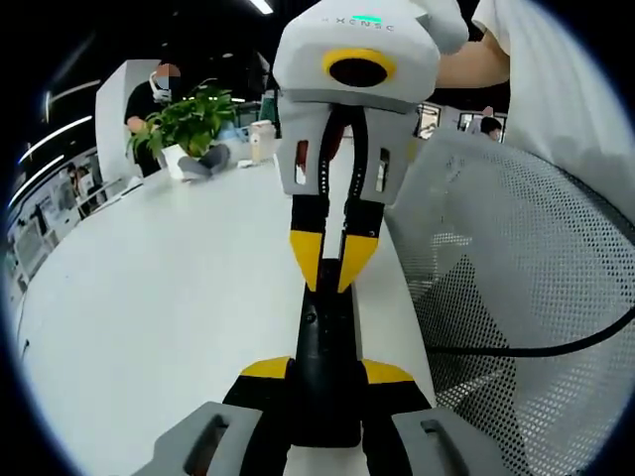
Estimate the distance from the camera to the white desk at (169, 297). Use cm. 16.1 cm
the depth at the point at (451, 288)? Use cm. 19.7 cm
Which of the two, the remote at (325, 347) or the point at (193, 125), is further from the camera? The point at (193, 125)
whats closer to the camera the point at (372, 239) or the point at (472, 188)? The point at (372, 239)
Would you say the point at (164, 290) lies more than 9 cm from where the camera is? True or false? True
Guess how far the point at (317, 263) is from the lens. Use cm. 14.0 cm
